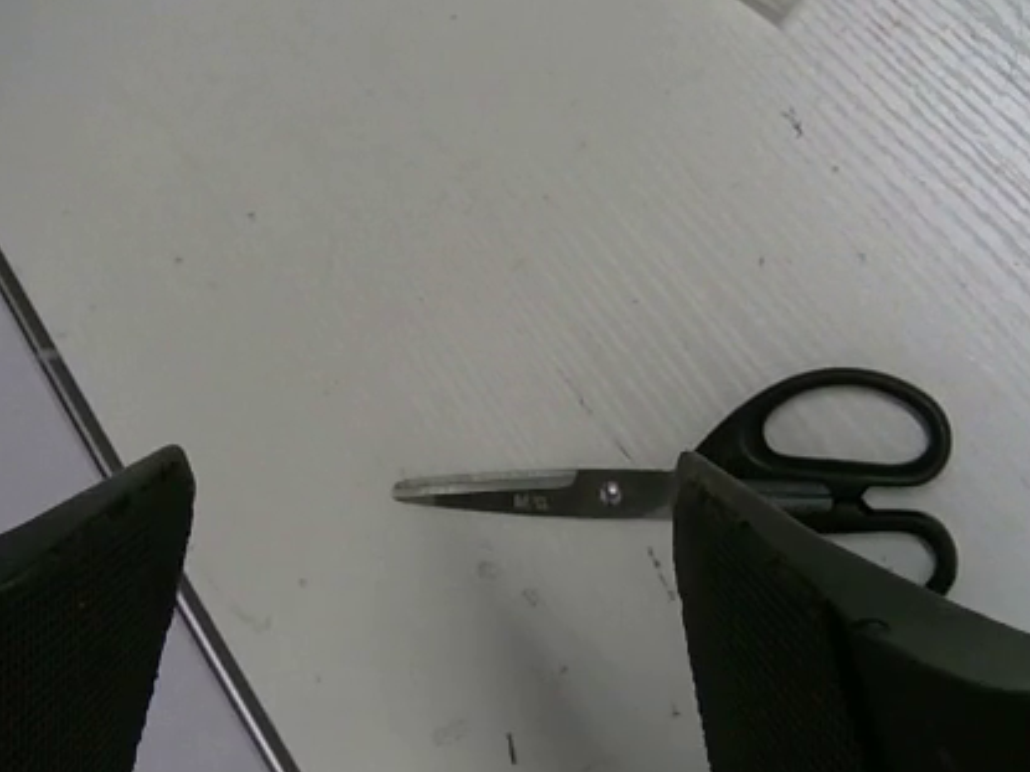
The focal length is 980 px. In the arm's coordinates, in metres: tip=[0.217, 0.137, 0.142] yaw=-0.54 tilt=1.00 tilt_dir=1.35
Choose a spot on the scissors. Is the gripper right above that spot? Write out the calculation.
Scissors: pixel (768, 472)
Spot straight below the gripper: (655, 445)
Gap right in the picture ≈ 0.031 m
Gap up in the picture ≈ -0.006 m
Picture right, in the arm's axes = (cos(yaw), sin(yaw)) = (cos(-0.54), sin(-0.54)) = (0.858, -0.514)
Picture up, in the arm's axes = (-sin(yaw), cos(yaw)) = (0.514, 0.858)
Move = gap right · picture right + gap up · picture up = 0.031 · (0.858, -0.514) + (-0.006) · (0.514, 0.858) = (0.024, -0.021) m
New position = tip + move = (0.217, 0.137) + (0.024, -0.021) = (0.241, 0.116) m
Distance to move = √(0.024² + (-0.021)²) = 0.032 m
Lined up (within 0.02 m)? 0.032 ≥ 0.02, so no
